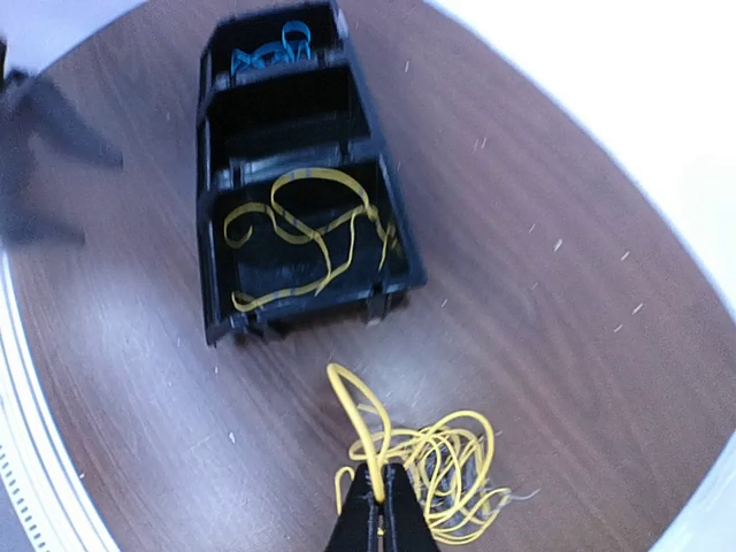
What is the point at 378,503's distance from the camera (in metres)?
0.076

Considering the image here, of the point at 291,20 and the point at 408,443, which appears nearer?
the point at 408,443

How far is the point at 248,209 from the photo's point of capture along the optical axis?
0.325m

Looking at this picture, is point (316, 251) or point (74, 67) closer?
point (316, 251)

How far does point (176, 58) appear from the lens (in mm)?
453

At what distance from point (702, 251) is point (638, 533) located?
0.343 metres

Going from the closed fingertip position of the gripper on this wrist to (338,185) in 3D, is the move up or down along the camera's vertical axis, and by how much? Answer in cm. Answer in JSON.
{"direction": "up", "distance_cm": 12.9}

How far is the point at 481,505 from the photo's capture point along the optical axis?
289 mm

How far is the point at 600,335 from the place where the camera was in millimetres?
339

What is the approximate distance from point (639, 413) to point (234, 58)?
0.590m

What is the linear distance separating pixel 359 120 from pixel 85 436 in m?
0.421

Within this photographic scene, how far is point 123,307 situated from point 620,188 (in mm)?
567

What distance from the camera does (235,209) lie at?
32.0 centimetres

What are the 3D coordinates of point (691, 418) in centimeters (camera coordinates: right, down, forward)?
(35.0, 15.9, 30.9)

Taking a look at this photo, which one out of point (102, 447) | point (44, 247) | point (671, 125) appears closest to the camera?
point (102, 447)

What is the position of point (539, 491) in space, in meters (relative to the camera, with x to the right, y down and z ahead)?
(0.150, 0.197, 0.293)

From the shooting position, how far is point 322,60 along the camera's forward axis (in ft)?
1.115

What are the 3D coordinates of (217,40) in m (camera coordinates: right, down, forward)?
(-0.187, -0.280, 0.386)

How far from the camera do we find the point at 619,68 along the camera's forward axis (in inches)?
18.48

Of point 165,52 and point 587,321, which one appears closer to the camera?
point 587,321

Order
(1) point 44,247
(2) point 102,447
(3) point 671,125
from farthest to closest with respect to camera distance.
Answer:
(3) point 671,125
(1) point 44,247
(2) point 102,447

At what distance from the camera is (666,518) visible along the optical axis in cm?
27.5

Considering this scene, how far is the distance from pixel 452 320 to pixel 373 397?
0.098 metres

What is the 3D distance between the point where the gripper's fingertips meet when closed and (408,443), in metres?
0.232

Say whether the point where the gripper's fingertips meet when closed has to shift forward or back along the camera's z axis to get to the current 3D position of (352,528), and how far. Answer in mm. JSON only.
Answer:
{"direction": "back", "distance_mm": 28}

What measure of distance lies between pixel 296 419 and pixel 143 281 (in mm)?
206

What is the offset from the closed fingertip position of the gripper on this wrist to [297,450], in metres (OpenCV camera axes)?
(-0.066, 0.095, 0.212)
